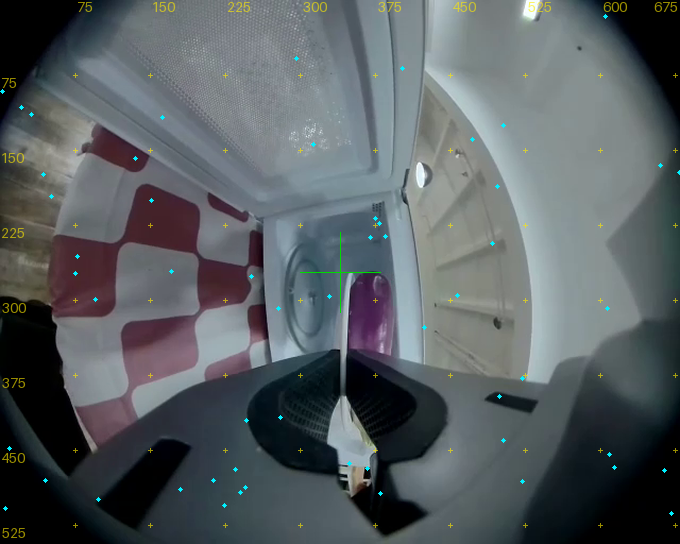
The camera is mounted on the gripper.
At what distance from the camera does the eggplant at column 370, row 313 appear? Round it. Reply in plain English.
Estimated at 0.14m.

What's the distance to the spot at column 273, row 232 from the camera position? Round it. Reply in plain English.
The camera is 0.25m from the spot at column 273, row 232.

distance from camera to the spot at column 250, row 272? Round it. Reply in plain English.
Approximately 0.24m.

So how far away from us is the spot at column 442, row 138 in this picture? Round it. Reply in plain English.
Somewhere near 2.90m.

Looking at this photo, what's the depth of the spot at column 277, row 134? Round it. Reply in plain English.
Approximately 0.12m.

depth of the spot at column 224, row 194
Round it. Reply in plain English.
0.18m, roughly.

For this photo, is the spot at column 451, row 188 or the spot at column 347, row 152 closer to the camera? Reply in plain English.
It looks like the spot at column 347, row 152 is nearer.

